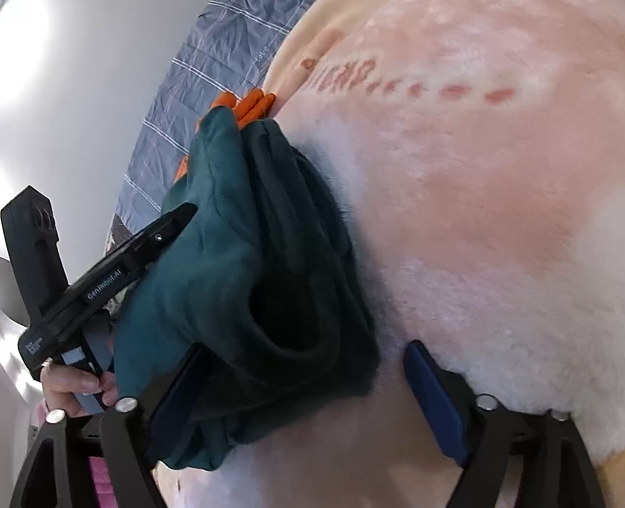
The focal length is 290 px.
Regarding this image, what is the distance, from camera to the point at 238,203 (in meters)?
0.14

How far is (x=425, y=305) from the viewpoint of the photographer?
0.10 m

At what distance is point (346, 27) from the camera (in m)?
0.44

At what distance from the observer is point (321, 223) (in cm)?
15.2

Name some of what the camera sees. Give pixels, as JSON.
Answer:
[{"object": "teal garment", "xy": [266, 264]}]

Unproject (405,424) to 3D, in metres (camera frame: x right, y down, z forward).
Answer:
(0.035, 0.063, 0.088)

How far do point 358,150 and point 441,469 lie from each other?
0.526ft

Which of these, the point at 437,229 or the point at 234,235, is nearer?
the point at 437,229

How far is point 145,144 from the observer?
109.0 cm

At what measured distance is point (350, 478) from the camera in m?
0.09

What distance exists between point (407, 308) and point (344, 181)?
0.293 ft

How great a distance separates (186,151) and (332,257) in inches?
45.62

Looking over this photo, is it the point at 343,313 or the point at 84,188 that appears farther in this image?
the point at 84,188

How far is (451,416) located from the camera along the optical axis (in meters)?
0.06

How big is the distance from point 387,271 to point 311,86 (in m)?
0.23

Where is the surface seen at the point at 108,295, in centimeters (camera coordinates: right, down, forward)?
(-13.0, 2.4, 14.5)

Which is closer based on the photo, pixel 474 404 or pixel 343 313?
pixel 474 404

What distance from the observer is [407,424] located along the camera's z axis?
0.285 ft
